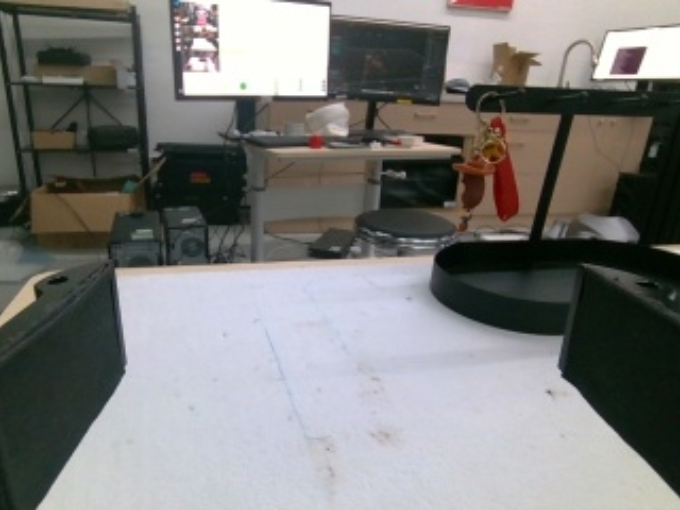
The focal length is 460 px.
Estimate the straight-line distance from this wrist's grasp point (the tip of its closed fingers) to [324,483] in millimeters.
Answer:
153

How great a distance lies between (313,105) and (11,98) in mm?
1655

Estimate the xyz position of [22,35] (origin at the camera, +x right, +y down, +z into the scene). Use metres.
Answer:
(-1.881, -1.306, 2.544)

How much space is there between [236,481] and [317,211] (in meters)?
1.928

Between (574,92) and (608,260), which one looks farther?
(608,260)

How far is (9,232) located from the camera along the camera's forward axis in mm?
2429

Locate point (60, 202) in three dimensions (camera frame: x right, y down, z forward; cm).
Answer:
(-140.7, -26.3, 219.0)

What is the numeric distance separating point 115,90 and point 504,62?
8.615ft

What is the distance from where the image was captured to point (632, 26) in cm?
366.1

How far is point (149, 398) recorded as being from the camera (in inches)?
10.70

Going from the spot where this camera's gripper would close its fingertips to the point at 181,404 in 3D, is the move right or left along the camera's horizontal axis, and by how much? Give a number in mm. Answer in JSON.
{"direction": "left", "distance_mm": 94}

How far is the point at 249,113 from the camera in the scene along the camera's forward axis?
182.3 cm

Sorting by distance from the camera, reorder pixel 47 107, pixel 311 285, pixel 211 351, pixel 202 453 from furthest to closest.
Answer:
pixel 47 107
pixel 311 285
pixel 211 351
pixel 202 453

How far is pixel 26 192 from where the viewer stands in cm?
256.5

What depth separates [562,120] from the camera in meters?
0.483

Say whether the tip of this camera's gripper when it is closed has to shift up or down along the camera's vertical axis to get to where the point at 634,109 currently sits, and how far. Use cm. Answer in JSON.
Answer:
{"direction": "up", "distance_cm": 15.2}

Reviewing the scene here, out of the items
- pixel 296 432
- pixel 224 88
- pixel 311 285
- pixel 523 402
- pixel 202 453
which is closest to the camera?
pixel 202 453

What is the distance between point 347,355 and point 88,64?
2.968 meters

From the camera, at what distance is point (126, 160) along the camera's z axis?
2.833 meters

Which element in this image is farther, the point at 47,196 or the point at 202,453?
the point at 47,196

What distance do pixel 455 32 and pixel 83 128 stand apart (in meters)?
2.605

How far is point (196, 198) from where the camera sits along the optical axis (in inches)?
109.53

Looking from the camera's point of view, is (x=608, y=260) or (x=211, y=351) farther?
(x=608, y=260)

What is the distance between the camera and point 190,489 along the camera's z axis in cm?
21.2

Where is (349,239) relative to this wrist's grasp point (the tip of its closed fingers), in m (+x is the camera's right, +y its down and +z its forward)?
(0.048, -0.097, 2.514)

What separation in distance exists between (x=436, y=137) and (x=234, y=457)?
112.79 inches

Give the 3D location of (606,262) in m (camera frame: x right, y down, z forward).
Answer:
(0.311, 0.009, 0.573)
